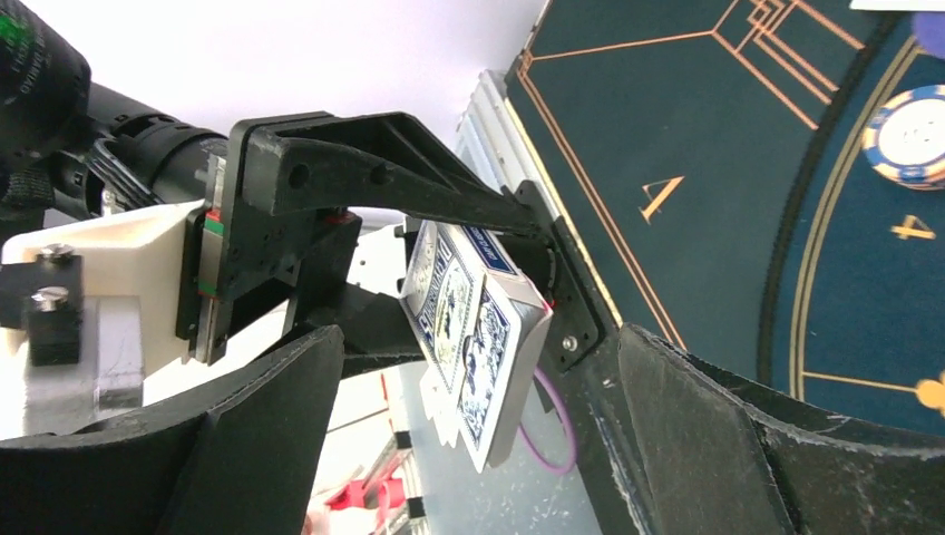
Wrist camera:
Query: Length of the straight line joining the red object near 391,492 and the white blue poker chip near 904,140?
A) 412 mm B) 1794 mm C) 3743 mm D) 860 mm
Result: D) 860 mm
